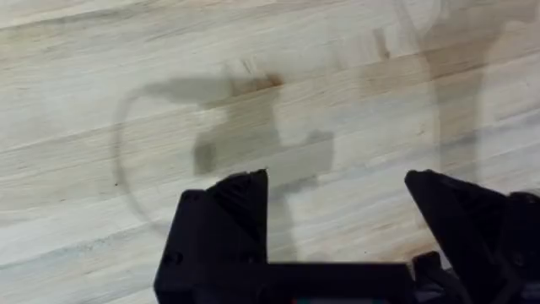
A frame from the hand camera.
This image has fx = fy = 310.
The z-distance from the camera to the spot at <96, 69> is 38 cm.
The z-distance from the camera to the spot at <434, 62> is 46 cm.
The z-distance from the camera to the spot at <428, 243> is 50 cm.
The z-distance from the camera to the spot at <302, 241> is 46 cm.
The z-distance from the camera to the spot at <405, 84> is 46 cm.
